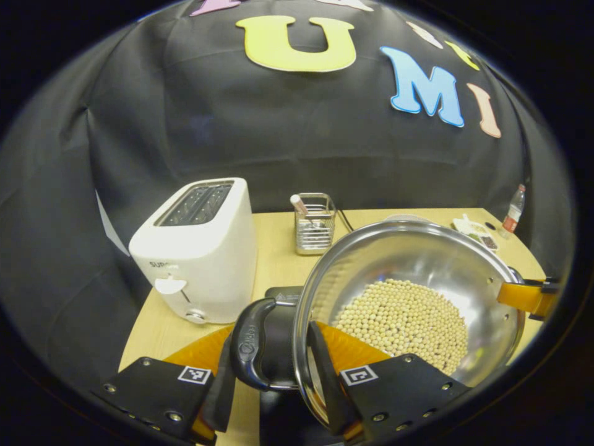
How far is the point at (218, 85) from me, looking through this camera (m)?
0.36 meters

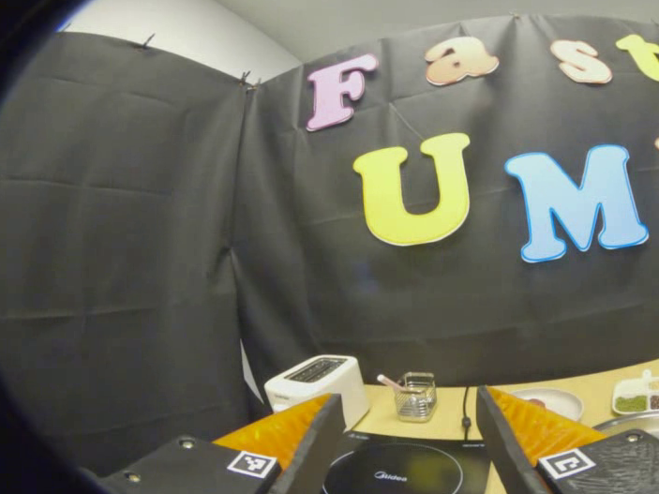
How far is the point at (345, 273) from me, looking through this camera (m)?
0.89 meters

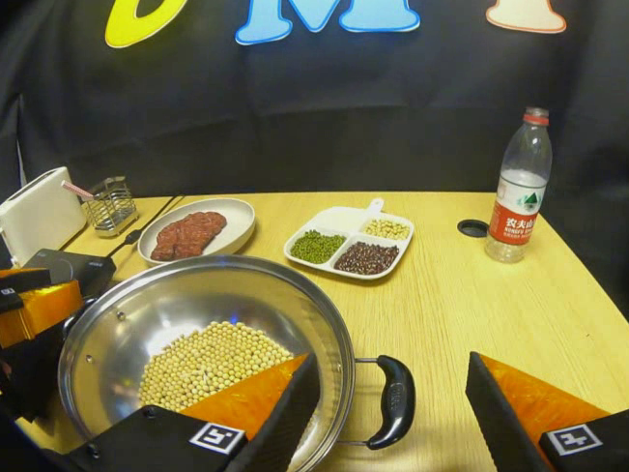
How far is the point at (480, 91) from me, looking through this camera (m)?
0.46 meters

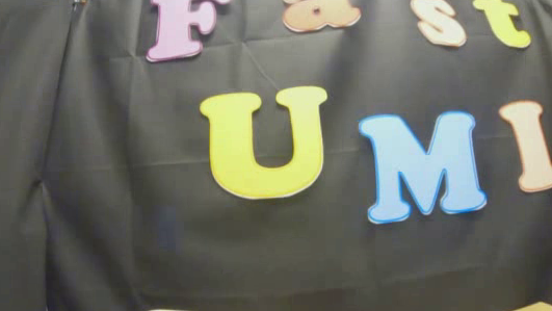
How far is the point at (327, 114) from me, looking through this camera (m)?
0.93 meters

